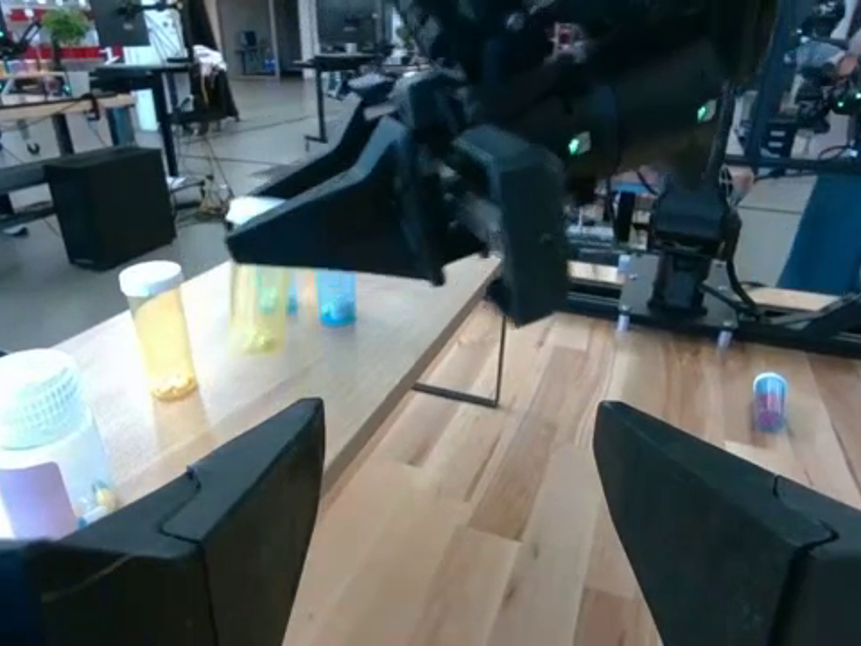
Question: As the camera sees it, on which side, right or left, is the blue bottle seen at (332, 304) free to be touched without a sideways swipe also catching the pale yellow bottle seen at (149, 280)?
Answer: right

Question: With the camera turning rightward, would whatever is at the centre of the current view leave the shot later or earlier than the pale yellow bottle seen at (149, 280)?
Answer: later

